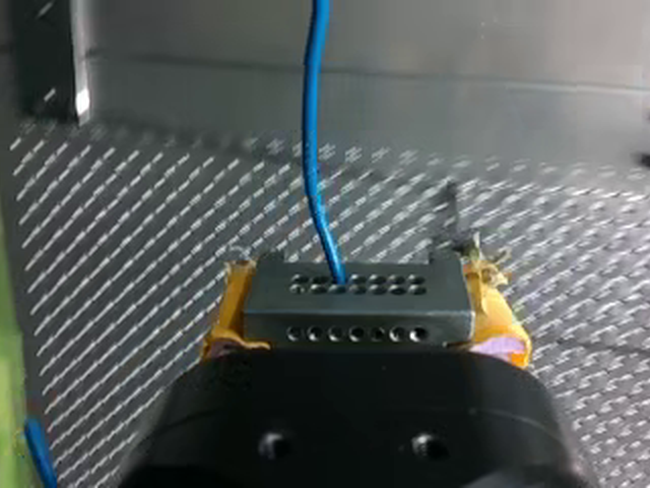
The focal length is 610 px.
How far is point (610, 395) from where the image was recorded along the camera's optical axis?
0.476 metres

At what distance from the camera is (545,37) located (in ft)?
1.305

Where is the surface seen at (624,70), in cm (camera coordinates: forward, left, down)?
(39.5, -19.8, -11.5)

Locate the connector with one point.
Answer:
(354,291)

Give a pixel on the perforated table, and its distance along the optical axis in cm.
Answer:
(588, 306), 45.5 cm

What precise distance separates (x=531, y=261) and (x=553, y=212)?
0.041m

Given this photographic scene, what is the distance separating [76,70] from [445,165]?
28.3cm

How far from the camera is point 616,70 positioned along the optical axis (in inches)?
15.59

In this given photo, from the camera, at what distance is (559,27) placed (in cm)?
39.4

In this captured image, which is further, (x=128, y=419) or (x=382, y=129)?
(x=128, y=419)

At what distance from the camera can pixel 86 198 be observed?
503 millimetres

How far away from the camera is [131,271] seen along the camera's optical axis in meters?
0.518

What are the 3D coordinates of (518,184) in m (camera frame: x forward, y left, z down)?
(0.434, -0.140, -0.043)

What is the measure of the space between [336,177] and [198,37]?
0.139 metres

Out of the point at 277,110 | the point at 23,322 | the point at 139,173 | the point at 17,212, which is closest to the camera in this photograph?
the point at 277,110

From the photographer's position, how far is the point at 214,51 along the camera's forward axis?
17.44 inches

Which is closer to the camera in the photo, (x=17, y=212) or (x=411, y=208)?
(x=411, y=208)

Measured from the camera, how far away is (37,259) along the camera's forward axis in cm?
53.1

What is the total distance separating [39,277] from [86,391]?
0.114 meters
